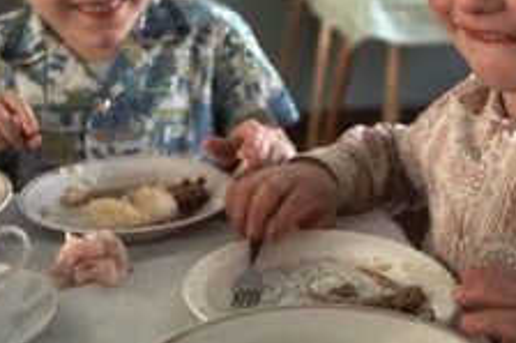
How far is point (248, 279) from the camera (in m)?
0.812
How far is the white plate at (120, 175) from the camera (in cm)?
104.8
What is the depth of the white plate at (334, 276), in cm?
83.5
